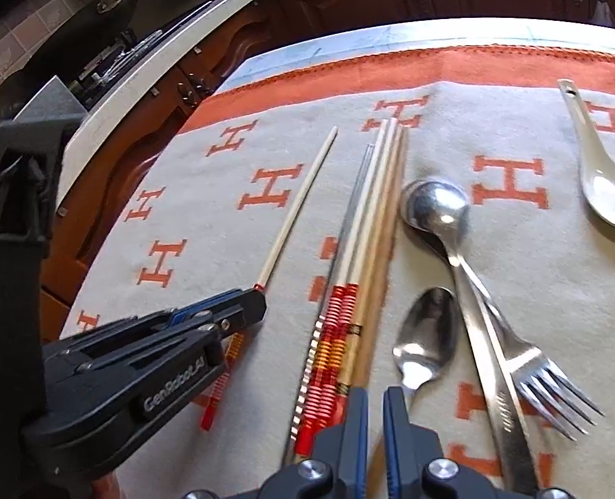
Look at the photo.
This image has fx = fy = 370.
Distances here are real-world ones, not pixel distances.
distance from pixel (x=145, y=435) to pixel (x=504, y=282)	17 cm
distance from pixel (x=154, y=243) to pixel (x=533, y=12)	85 cm
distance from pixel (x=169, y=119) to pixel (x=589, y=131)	56 cm
